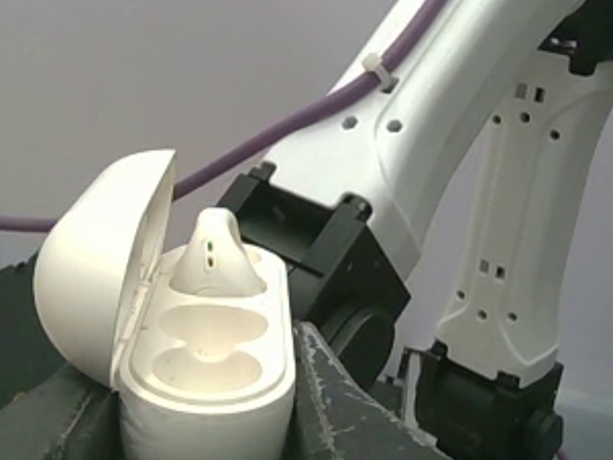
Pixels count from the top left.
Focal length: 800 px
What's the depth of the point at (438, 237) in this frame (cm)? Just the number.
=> 81.4
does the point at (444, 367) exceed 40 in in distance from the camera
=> no
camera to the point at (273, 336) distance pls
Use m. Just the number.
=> 0.113
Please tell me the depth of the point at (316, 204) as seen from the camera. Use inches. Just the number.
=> 11.8
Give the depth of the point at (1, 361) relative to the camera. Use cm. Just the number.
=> 21.4
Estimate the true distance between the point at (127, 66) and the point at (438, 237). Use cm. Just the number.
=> 36.7
